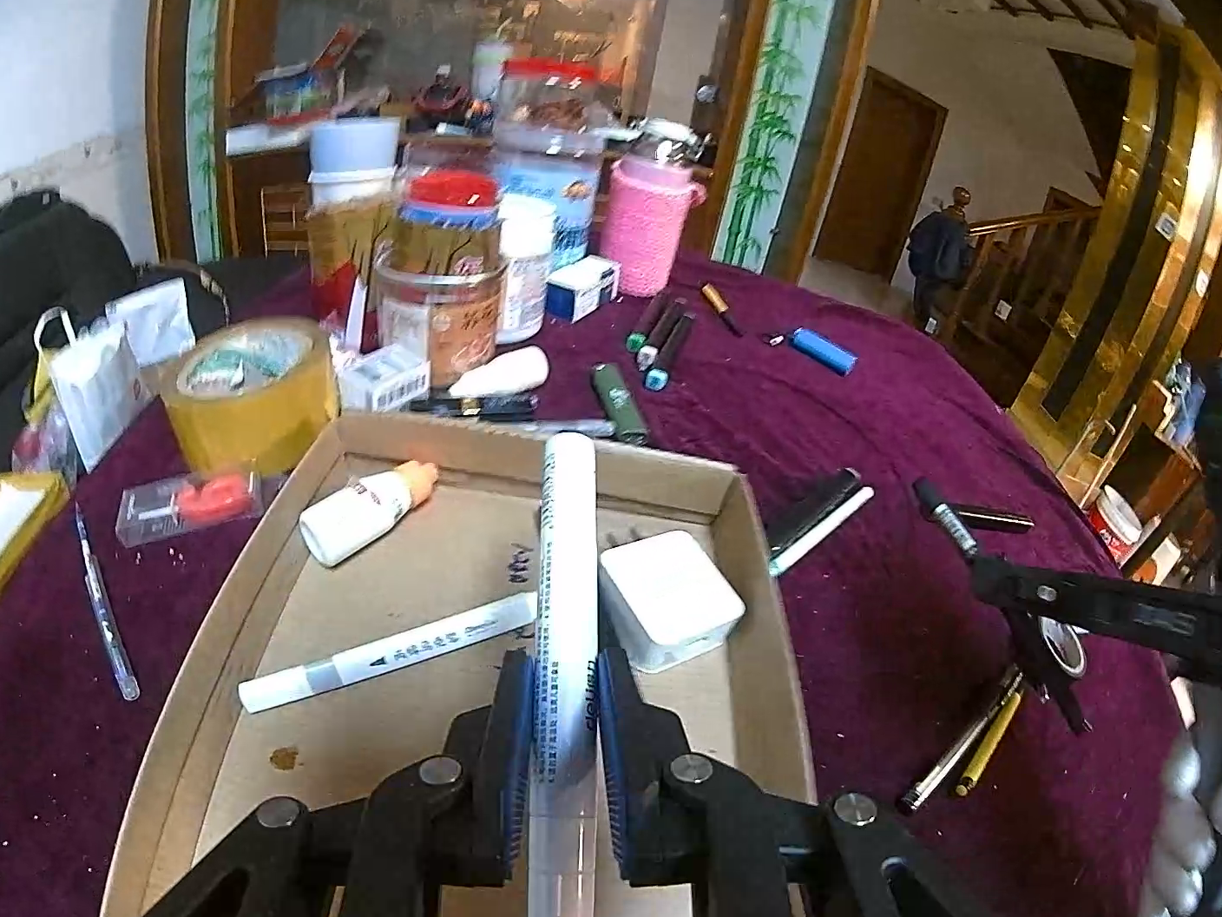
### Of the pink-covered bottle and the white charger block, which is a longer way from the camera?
The pink-covered bottle

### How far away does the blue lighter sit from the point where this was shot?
About 481 mm

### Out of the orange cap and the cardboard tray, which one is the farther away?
The orange cap

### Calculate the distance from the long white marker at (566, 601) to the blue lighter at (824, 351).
About 484 mm

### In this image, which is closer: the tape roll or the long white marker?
The long white marker

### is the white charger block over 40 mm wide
Yes

